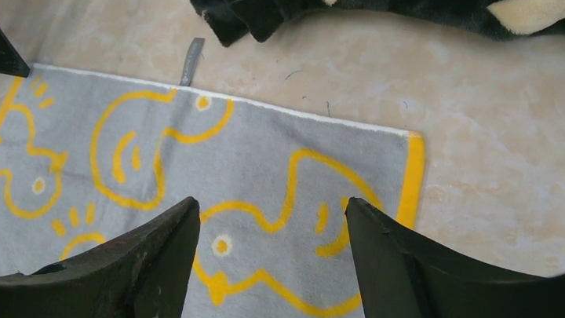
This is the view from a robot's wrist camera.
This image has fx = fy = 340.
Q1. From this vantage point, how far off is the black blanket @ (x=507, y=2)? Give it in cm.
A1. About 22.7 cm.

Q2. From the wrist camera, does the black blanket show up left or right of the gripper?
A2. Right.

